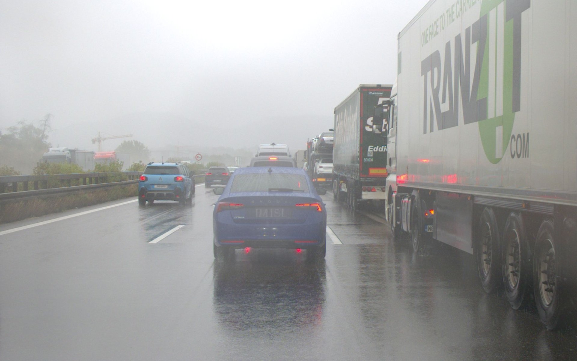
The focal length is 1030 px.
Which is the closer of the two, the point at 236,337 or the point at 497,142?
the point at 497,142

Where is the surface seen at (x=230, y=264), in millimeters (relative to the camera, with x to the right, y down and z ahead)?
(-841, 1301, 15401)

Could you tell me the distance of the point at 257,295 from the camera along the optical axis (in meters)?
14.8

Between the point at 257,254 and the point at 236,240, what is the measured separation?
383 millimetres

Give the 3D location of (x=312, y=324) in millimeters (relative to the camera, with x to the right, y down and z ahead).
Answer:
(374, 2119, 14918)

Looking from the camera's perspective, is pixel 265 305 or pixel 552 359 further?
pixel 265 305

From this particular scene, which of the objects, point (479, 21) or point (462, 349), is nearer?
point (462, 349)

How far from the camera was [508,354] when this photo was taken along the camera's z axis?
20.3 feet

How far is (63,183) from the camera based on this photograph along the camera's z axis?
33.4m

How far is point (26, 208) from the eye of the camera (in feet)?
91.5

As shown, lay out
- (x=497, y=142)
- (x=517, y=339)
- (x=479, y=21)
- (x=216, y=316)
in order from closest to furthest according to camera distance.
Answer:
(x=517, y=339)
(x=497, y=142)
(x=479, y=21)
(x=216, y=316)

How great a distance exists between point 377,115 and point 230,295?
1685 cm

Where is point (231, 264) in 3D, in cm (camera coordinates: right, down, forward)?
(-80, 127, 1495)

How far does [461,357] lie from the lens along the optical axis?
20.6ft

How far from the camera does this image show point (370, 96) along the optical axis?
1212 inches

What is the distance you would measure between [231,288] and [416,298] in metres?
16.6

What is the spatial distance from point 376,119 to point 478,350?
989 inches

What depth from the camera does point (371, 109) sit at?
31.1 m

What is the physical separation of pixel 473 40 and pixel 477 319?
275 inches

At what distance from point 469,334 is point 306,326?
8.70 metres

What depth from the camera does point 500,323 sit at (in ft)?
20.4

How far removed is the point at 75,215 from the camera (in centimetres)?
2948

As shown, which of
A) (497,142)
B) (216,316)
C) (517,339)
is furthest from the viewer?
(216,316)
